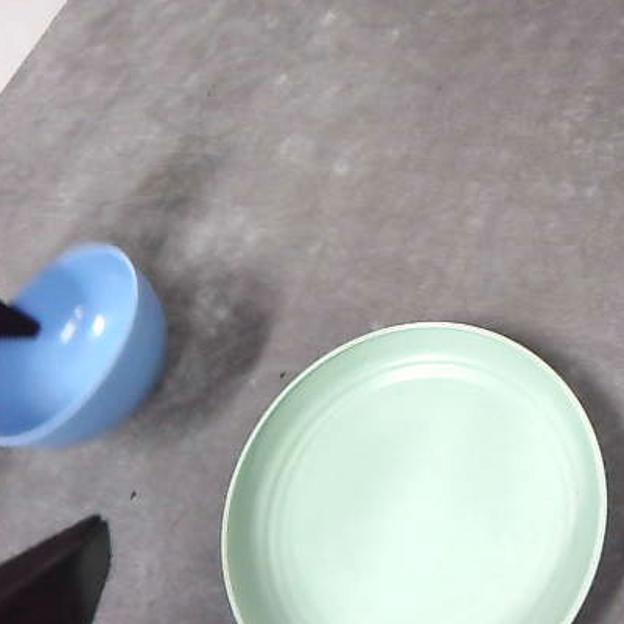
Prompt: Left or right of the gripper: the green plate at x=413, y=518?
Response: Right

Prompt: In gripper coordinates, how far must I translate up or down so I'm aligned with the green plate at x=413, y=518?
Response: Down by 5.1 inches

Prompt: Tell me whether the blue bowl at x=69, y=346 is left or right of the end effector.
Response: Left

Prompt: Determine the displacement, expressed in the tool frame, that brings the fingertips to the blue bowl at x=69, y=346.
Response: Left by 8.1 inches; down by 3.5 inches; forward by 14.0 inches

